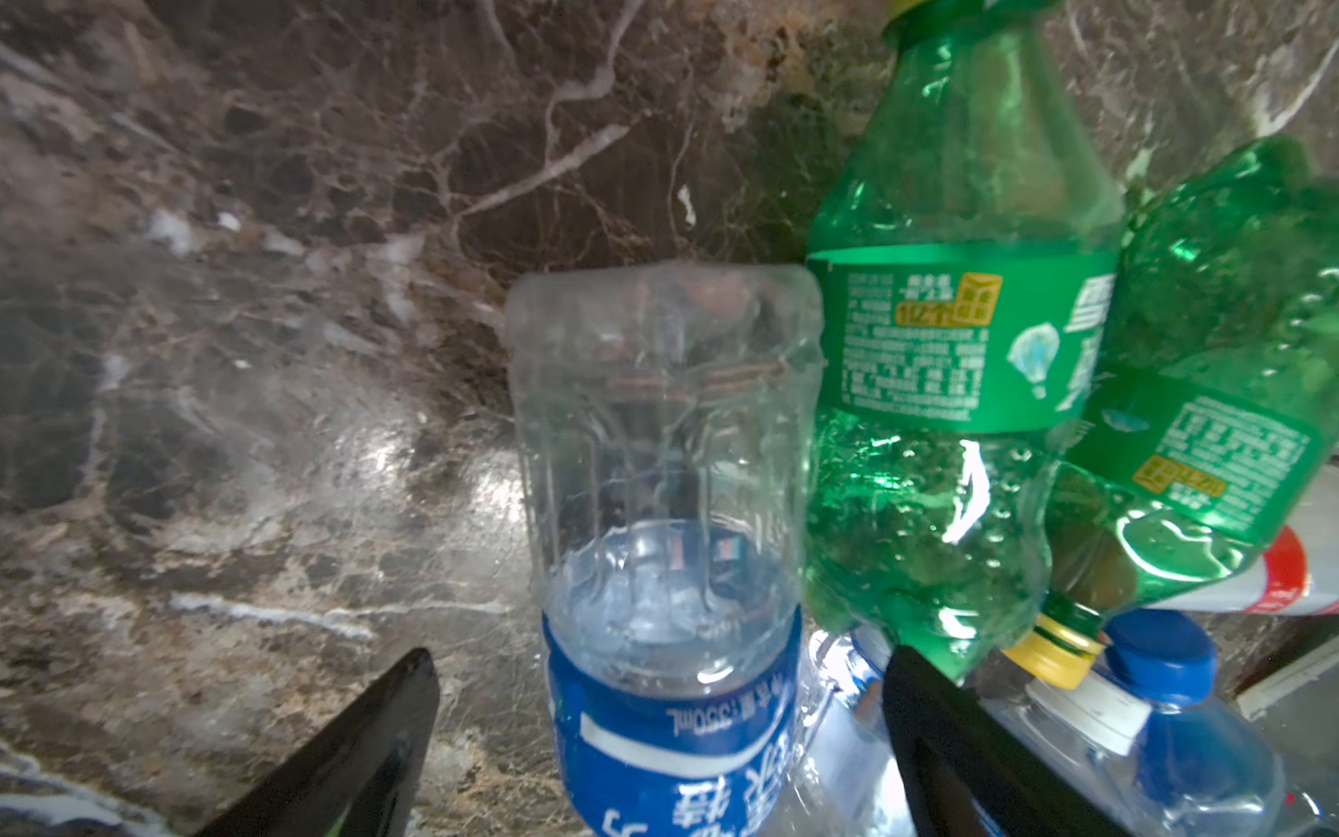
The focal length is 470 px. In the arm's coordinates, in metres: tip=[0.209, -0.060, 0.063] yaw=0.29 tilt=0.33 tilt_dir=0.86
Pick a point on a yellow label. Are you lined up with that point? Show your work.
Yellow label: pixel (1160, 472)
Going straight down, the gripper lands at: (652, 676)
Gap right in the image ≈ 0.147 m
Gap up in the image ≈ 0.021 m
Image right, in the arm's axes = (cos(yaw), sin(yaw)) = (cos(0.29), sin(0.29)) = (0.958, 0.286)
Image up, in the arm's axes = (-sin(yaw), cos(yaw)) = (-0.286, 0.958)
Move = gap right × image right + gap up × image up = 0.147 × (0.958, 0.286) + 0.021 × (-0.286, 0.958) = (0.135, 0.062) m
Target = tip + move = (0.209, -0.060) + (0.135, 0.062) = (0.344, 0.002) m
Distance to move = √(0.135² + 0.062²) = 0.149 m
Lined up (within 0.02 m)? 0.149 ≥ 0.02, so no
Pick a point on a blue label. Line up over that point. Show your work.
Blue label: pixel (671, 768)
Going straight down, the gripper lands at: (652, 676)
Gap right in the image ≈ 0.002 m
Gap up in the image ≈ -0.014 m
Image right, in the arm's axes = (cos(yaw), sin(yaw)) = (cos(0.29), sin(0.29)) = (0.958, 0.286)
Image up, in the arm's axes = (-sin(yaw), cos(yaw)) = (-0.286, 0.958)
Move = gap right × image right + gap up × image up = 0.002 × (0.958, 0.286) + (-0.014) × (-0.286, 0.958) = (0.006, -0.013) m
Target = tip + move = (0.209, -0.060) + (0.006, -0.013) = (0.215, -0.073) m
Distance to move = √(0.006² + (-0.013)²) = 0.014 m
Lined up before the move (within 0.02 m)? 0.014 < 0.02, so yes
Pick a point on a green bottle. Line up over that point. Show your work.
Green bottle: pixel (964, 236)
Going straight down, the gripper lands at: (652, 676)
Gap right in the image ≈ 0.062 m
Gap up in the image ≈ 0.078 m
Image right, in the arm's axes = (cos(yaw), sin(yaw)) = (cos(0.29), sin(0.29)) = (0.958, 0.286)
Image up, in the arm's axes = (-sin(yaw), cos(yaw)) = (-0.286, 0.958)
Move = gap right × image right + gap up × image up = 0.062 × (0.958, 0.286) + 0.078 × (-0.286, 0.958) = (0.037, 0.092) m
Target = tip + move = (0.209, -0.060) + (0.037, 0.092) = (0.246, 0.032) m
Distance to move = √(0.037² + 0.092²) = 0.099 m
Lined up before the move (within 0.02 m)? 0.099 ≥ 0.02, so no
